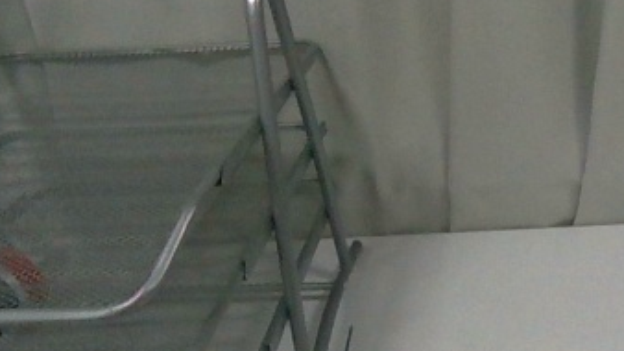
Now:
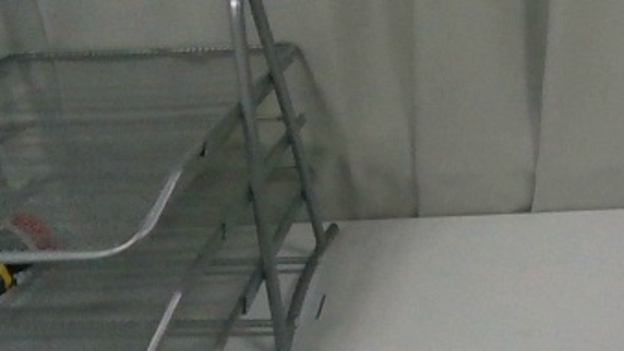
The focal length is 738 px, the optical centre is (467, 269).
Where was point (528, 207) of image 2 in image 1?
[572, 220]
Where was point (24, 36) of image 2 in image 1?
[9, 35]
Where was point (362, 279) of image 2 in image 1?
[394, 307]
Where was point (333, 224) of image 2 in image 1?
[356, 241]
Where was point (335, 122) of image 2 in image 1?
[359, 130]
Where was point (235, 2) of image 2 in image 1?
out of view
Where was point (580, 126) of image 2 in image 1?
out of view
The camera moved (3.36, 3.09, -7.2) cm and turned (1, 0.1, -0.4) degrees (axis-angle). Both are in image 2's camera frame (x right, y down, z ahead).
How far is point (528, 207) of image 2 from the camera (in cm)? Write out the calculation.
Match in image 1: (572, 220)
Lens distortion: small
With the camera's turn undone = (572, 220) rotated by (-1, -0.1, 0.4) degrees = (571, 234)
Disparity in x = 571 − 528 = 43 px
Pixels from centre = 571 − 467 = 104 px
Depth = (focal length × move right − pixels from centre × move ahead) / disparity = (738 × 3.36 − 104 × (-7.2)) / 43 = (2479.68 − (-748.8)) / 43 = 3228.48 / 43 = 75.1 cm
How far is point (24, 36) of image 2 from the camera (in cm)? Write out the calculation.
Match in image 1: (9, 35)
Lens distortion: small
With the camera's turn undone = (9, 35) rotated by (-1, -0.1, 0.4) degrees = (11, 46)
Disparity in x = 11 − 24 = -13 px
Pixels from centre = 11 − 467 = -456 px
Depth = (focal length × move right − pixels from centre × move ahead) / disparity = (738 × 3.36 − (-456) × (-7.2)) / (-13) = (2479.68 − 3283.2) / (-13) = -803.52 / (-13) = 61.8 cm
